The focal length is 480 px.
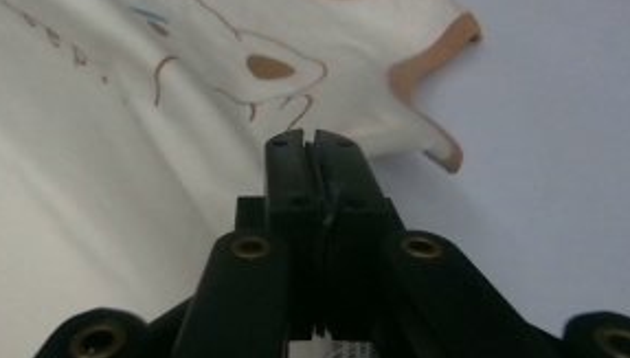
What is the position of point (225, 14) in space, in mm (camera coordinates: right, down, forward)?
(-45, -83, 232)

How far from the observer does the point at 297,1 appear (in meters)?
0.25

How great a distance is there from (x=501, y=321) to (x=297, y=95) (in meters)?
0.16

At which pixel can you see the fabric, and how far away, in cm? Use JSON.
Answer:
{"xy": [297, 73], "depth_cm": 21.9}

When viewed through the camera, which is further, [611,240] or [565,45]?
[565,45]

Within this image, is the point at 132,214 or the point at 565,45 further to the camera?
the point at 565,45

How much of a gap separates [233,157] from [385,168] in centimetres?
11.0

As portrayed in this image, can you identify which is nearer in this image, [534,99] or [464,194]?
[464,194]

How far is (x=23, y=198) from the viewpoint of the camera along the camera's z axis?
178 mm

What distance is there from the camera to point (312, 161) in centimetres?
9.5

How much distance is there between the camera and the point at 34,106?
0.622ft

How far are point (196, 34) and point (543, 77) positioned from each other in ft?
0.57

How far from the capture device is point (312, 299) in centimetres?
8.2

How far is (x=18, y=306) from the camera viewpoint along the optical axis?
0.16 m

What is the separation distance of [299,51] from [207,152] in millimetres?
130

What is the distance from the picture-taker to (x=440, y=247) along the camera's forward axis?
2.93 inches

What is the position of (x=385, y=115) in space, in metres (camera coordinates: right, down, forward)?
(0.028, -0.026, 0.200)

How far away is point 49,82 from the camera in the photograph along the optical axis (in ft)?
0.61
